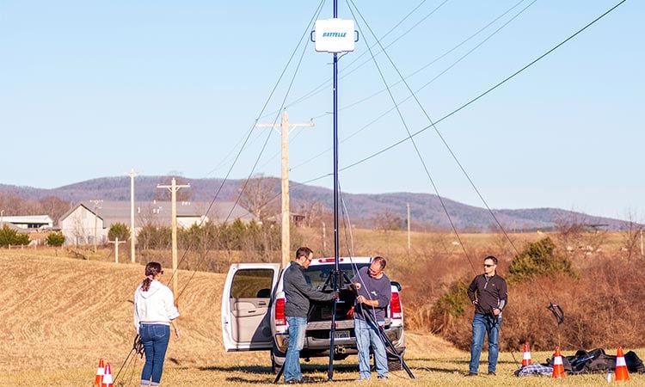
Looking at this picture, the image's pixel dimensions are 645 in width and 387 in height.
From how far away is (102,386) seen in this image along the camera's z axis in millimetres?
13953

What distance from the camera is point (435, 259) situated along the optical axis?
59500 millimetres

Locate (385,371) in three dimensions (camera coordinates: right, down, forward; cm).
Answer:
(91, 255, 1509)

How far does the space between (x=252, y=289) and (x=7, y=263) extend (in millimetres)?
47713

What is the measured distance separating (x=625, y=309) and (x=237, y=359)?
60.8 feet

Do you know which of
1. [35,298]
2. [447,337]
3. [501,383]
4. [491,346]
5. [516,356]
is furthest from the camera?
[35,298]

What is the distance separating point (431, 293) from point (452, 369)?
35.4 meters

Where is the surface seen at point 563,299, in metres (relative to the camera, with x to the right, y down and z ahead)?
(9.54, 4.20, 41.50)

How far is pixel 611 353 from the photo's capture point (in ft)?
75.8

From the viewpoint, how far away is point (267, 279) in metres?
19.5

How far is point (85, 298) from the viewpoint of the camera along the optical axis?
184 feet

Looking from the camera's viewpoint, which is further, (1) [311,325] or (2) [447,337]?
(2) [447,337]

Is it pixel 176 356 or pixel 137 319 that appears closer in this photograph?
pixel 137 319

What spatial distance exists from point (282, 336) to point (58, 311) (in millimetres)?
36739

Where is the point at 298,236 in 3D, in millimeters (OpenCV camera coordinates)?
(-1652, 2973, 73250)

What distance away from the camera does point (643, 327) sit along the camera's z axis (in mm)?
38594

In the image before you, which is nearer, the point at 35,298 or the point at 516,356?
the point at 516,356

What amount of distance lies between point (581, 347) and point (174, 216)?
18.3 metres

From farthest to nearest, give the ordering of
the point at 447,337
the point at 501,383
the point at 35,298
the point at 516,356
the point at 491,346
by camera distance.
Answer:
1. the point at 35,298
2. the point at 447,337
3. the point at 516,356
4. the point at 491,346
5. the point at 501,383

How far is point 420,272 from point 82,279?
2029 centimetres

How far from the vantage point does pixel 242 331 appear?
18609mm

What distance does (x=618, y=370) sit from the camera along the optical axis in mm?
14148

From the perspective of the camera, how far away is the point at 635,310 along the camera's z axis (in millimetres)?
39344
